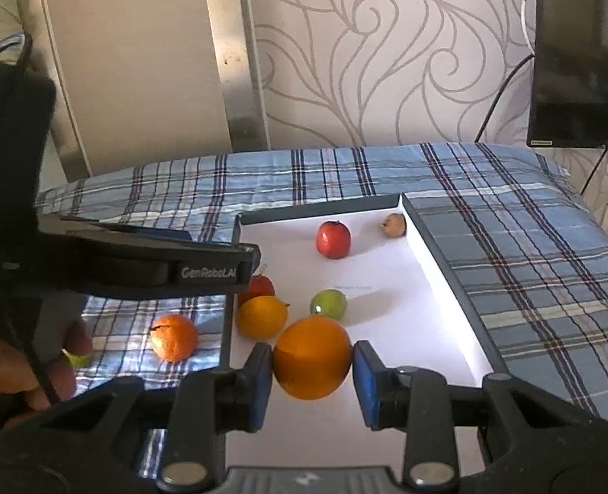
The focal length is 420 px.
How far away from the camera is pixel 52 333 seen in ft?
0.502

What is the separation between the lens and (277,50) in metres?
0.637

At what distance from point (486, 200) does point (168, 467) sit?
48.5 centimetres

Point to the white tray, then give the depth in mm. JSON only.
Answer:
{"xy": [445, 298], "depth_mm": 325}

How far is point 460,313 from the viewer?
0.963 feet

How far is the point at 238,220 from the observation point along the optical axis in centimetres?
41.7

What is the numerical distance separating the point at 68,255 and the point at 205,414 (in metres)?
0.086

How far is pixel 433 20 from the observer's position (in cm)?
59.7

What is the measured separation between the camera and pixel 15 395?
0.442 ft

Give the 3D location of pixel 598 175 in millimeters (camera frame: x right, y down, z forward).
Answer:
(624, -152, 732)

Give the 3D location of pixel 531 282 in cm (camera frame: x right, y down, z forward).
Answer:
(20.9, 3.3, 34.9)

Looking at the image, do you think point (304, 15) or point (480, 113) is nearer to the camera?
point (304, 15)

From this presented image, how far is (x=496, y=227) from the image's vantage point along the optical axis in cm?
42.3

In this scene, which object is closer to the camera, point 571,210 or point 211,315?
point 211,315

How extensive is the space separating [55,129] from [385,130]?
23.42 inches

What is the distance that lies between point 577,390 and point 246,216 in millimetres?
336

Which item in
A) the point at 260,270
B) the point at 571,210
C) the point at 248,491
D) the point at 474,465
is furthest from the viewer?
the point at 571,210

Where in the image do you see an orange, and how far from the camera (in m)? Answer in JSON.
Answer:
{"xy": [313, 357], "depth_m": 0.130}

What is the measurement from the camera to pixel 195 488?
53mm
